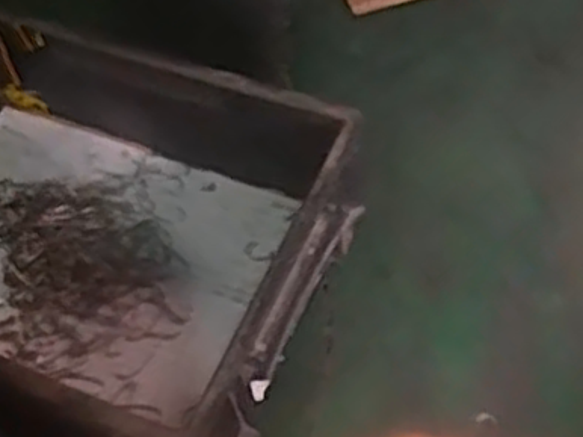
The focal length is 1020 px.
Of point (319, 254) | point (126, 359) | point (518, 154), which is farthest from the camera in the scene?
point (518, 154)

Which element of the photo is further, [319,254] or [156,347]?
[156,347]

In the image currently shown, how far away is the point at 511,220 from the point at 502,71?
0.511ft

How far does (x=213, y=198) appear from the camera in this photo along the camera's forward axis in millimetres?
772

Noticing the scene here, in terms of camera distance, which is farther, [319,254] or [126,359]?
[126,359]

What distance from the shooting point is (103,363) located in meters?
0.710

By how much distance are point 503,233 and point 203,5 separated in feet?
1.143

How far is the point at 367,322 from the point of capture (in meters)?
0.728

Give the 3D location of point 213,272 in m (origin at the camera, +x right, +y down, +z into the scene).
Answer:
(-0.057, 0.040, 0.746)

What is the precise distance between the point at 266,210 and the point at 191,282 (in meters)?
0.076

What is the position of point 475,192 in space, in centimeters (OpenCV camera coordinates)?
(13.7, -1.9, 76.2)

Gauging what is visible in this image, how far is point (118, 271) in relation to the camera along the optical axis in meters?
0.753

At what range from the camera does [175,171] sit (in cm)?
78.7

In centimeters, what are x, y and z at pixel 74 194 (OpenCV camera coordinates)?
(-16.2, -1.8, 76.6)

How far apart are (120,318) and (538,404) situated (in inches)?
11.82

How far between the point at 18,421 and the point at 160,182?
28.7 cm

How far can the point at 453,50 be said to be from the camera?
2.823ft

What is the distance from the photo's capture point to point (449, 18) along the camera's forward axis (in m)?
0.879

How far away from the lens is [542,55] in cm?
85.8

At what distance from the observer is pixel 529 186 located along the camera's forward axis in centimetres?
76.9

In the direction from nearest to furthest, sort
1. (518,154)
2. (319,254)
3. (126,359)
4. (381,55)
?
1. (319,254)
2. (126,359)
3. (518,154)
4. (381,55)

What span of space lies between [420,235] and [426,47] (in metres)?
0.197
